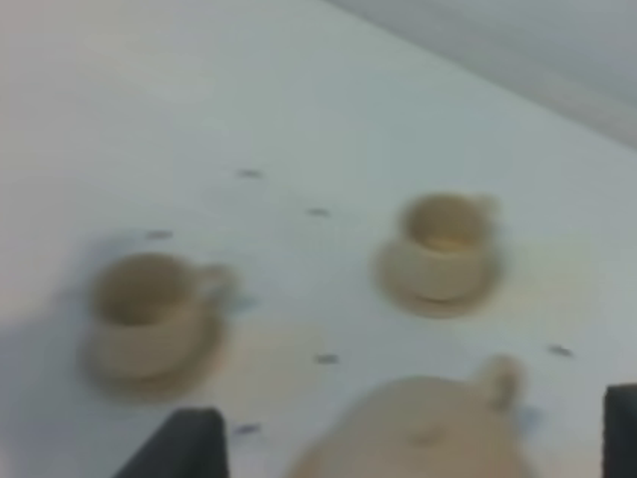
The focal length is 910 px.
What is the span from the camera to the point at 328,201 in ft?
1.914

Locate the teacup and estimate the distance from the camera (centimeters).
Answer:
(147, 296), 47.6 centimeters

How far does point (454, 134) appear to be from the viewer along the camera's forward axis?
2.112ft

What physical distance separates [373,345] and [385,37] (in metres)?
0.341

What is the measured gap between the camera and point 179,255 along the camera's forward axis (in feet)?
1.779

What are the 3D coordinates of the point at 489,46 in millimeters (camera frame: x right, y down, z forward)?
(137, -154, 722)

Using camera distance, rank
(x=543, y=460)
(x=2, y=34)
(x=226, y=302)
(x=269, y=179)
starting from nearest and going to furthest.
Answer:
(x=543, y=460)
(x=226, y=302)
(x=269, y=179)
(x=2, y=34)

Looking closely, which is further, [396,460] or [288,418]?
[288,418]

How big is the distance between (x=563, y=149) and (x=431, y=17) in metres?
0.185

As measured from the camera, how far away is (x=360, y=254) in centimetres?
54.6

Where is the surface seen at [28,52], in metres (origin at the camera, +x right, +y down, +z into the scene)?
(-0.222, -0.144, 0.714)

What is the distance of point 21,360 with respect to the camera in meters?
0.480

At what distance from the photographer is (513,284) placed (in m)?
0.529

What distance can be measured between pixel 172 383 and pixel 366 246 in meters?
0.149

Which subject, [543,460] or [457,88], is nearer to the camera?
[543,460]

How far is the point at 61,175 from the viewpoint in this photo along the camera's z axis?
1.960ft

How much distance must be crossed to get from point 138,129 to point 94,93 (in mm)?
58

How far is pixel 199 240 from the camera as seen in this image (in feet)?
1.812
